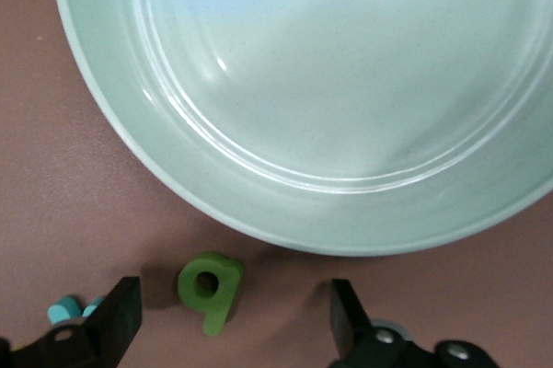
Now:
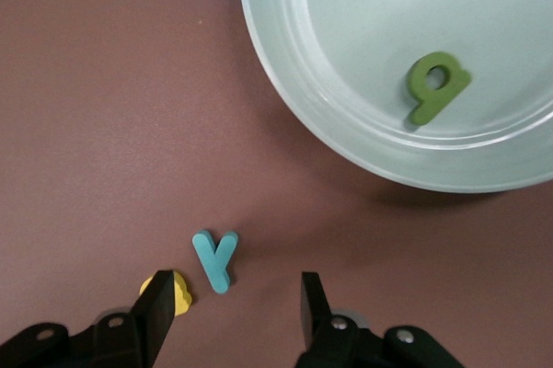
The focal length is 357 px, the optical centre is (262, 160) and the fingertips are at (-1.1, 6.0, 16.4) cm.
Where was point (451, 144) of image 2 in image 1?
[357, 186]
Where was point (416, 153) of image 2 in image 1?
[314, 199]
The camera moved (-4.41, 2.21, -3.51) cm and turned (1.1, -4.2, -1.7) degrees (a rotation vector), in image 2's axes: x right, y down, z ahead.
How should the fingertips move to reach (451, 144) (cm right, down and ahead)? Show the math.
Match in image 1: (357, 186)
Lens distortion: small
Without the rotation = (357, 186) rotated by (-1.1, 4.2, 1.7) degrees = (385, 197)
Parallax in x = 385 - 451 = -66 px
Pixels from centre = 385 - 262 = 123 px
Depth = (focal length * move right - pixels from centre * move ahead) / parallax = (357 * (-4.41) - 123 * (-3.51)) / (-66) = (-1574.37 - (-431.73)) / (-66) = -1142.64 / (-66) = 17.3 cm
Right of the camera = (x - centre x) * depth / focal length = (451 - 262) * 17.3 / 357 = 9.2 cm
Down from the camera = (y - centre y) * depth / focal length = (144 - 160) * 17.3 / 357 = -0.8 cm
From the fingertips = (right, down, depth) - fingertips = (9.2, -0.8, 17.3) - (-1.1, 6.0, 16.4) = (10.3, -6.8, 0.9) cm
Between the fingers? no
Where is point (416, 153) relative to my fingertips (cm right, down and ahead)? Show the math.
Match in image 1: (314, 199)
Lens distortion: small
Without the rotation = (314, 199) rotated by (-1.1, 4.2, 1.7) degrees = (340, 208)
Parallax in x = 340 - 416 = -76 px
Pixels from centre = 340 - 262 = 78 px
Depth = (focal length * move right - pixels from centre * move ahead) / parallax = (357 * (-4.41) - 78 * (-3.51)) / (-76) = (-1574.37 - (-273.78)) / (-76) = -1300.59 / (-76) = 17.1 cm
Right of the camera = (x - centre x) * depth / focal length = (416 - 262) * 17.1 / 357 = 7.4 cm
Down from the camera = (y - centre y) * depth / focal length = (153 - 160) * 17.1 / 357 = -0.3 cm
From the fingertips = (right, down, depth) - fingertips = (7.4, -0.3, 17.1) - (-1.1, 6.0, 16.4) = (8.5, -6.3, 0.7) cm
Between the fingers? no
